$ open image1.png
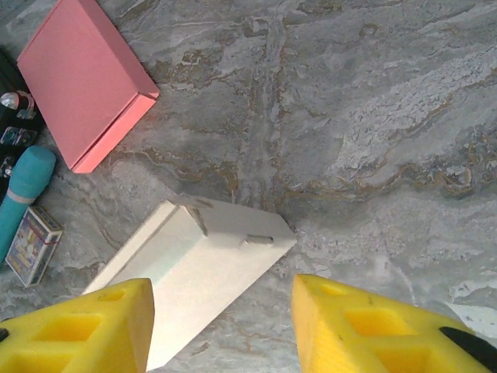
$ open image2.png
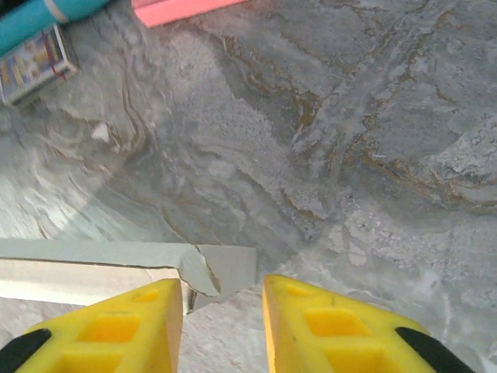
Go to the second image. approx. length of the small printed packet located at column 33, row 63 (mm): 93
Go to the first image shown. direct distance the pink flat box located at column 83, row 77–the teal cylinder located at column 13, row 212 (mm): 204
